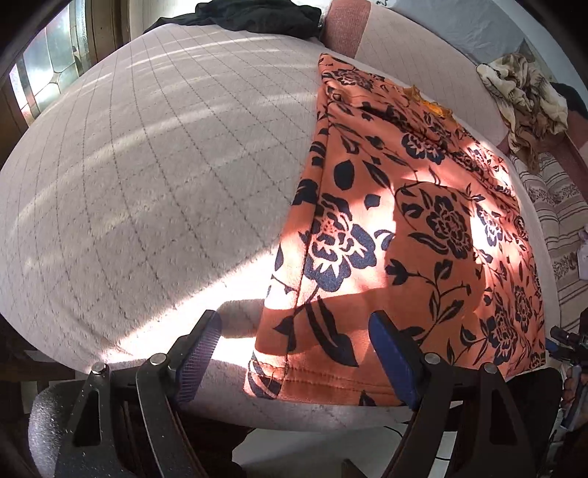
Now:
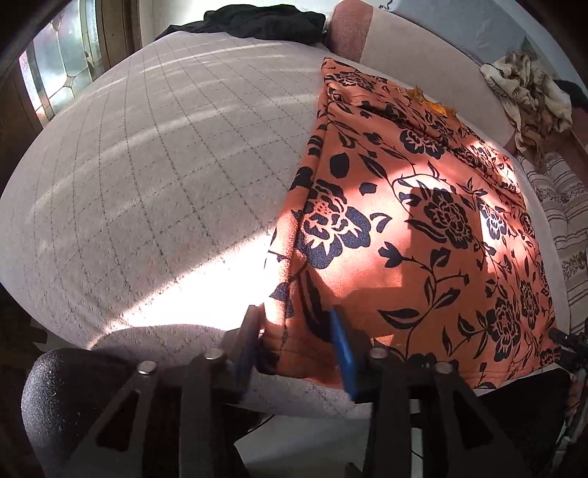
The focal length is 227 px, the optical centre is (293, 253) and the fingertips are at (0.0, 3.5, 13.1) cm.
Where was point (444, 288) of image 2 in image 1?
[447, 301]
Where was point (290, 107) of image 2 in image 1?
[288, 107]
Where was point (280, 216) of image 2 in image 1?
[284, 235]
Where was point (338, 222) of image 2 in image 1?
[345, 241]
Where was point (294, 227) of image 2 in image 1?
[302, 252]
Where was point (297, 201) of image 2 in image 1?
[304, 220]
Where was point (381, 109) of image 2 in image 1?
[382, 110]
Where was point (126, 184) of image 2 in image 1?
[113, 196]
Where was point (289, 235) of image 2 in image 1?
[297, 262]
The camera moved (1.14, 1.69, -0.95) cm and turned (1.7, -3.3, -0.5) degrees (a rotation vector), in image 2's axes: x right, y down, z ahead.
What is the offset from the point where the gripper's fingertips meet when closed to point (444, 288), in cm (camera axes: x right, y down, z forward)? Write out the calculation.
In image 1: (447, 301)
Lens distortion: too large to triangulate
Depth ≈ 15.1 cm
Right of the camera ≈ 12.1 cm
Down from the camera ≈ 2.8 cm
Offset = (right, down, depth) − fingertips = (12.1, 2.8, 15.1) − (0.0, 3.5, 13.1) = (12.1, -0.7, 2.0) cm
Between the fingers? no
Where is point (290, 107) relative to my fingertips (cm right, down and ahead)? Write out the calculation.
In image 1: (288, 107)
Lens distortion: large, but it mostly cancels out here
Corrected for the turn = (288, 107) rotated by (-1.7, 3.3, 0.5) degrees = (302, 116)
Disparity in x = 302 − 290 = 12 px
Pixels from centre = 302 − 293 = 9 px
Depth = (focal length × move right − pixels from centre × move ahead) / disparity = (227 × 1.14 − 9 × (-0.95)) / 12 = (258.78 − (-8.55)) / 12 = 267.33 / 12 = 22.3 cm
Right of the camera ≈ -0.3 cm
Down from the camera ≈ -16.8 cm
Offset = (right, down, depth) − fingertips = (-0.3, -16.8, 22.3) − (0.0, 3.5, 13.1) = (-0.3, -20.3, 9.2) cm
Between the fingers? no
